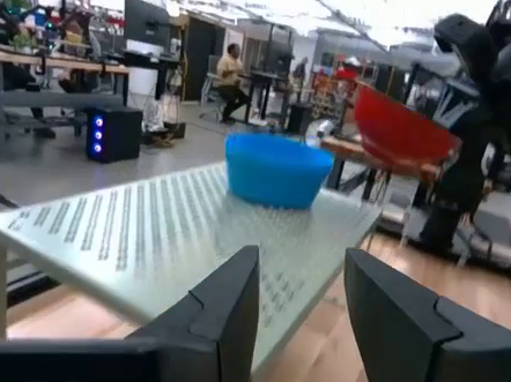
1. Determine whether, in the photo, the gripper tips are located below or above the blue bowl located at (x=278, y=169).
Below.
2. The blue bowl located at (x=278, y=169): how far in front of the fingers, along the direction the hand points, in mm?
248 millimetres.
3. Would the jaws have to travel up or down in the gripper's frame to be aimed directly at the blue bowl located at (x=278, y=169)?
Down.
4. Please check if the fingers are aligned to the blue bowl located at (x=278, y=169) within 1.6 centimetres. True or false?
False.
